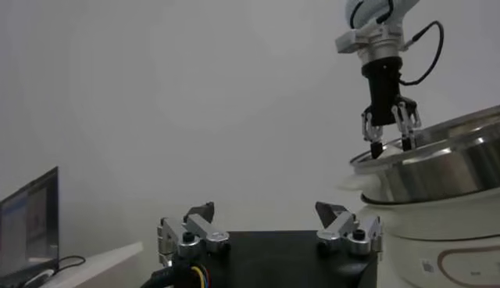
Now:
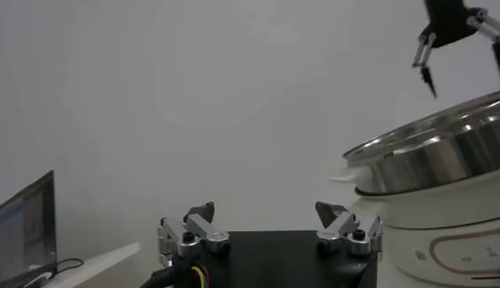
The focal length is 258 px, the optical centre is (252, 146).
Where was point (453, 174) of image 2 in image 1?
[464, 186]
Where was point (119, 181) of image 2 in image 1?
[122, 179]
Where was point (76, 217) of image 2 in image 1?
[78, 214]
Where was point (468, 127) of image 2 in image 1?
[480, 140]
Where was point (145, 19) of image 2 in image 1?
[155, 19]
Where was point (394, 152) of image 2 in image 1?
[403, 161]
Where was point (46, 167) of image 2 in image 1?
[48, 164]
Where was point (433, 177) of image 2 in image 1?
[443, 188]
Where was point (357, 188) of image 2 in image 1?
[363, 195]
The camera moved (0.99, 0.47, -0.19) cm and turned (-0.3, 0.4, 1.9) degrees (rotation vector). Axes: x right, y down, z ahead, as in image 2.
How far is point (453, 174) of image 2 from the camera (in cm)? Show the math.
Same point in image 1: (464, 186)
Lens distortion: small
Without the rotation = (464, 186) rotated by (0.3, -0.4, -1.9) degrees = (462, 177)
Parallax in x = 462 − 453 = 9 px, too small to triangulate
Depth by eye ≈ 31.5 cm
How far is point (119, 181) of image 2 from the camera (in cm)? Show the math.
Same point in image 1: (122, 179)
Lens distortion: small
Without the rotation = (122, 179) rotated by (0.3, -0.4, -1.9) degrees = (121, 182)
Parallax in x = 121 − 119 = 2 px, too small to triangulate
Depth by eye ≈ 75.6 cm
